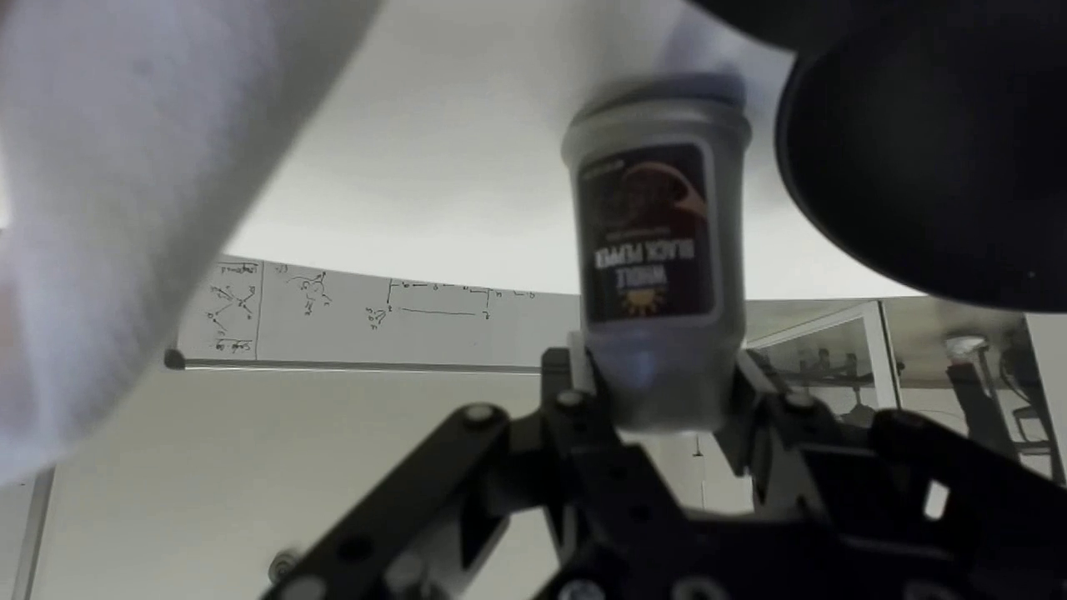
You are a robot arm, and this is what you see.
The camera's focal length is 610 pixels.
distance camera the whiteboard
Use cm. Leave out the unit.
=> 137.8
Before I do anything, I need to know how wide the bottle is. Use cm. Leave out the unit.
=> 3.7
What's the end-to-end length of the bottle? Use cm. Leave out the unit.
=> 7.8
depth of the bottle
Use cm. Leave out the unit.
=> 13.5
